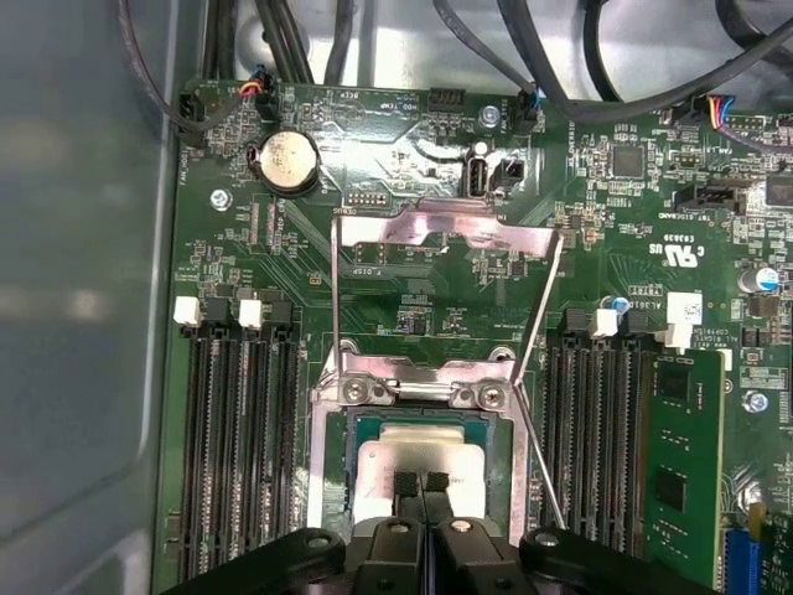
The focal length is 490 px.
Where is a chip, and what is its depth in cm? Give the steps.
Position in the image: (626, 155)
Endpoints: (612, 161), (643, 161)
Apparent span = 643 - 612 = 31 px
Actual span ≈ 1.1 cm
Depth = focal length × actual span / apparent span = 490 × 1.1 / 31 = 17.4 cm
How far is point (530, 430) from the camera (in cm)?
17.0
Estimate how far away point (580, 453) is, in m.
0.171
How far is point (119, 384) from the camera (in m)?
0.148
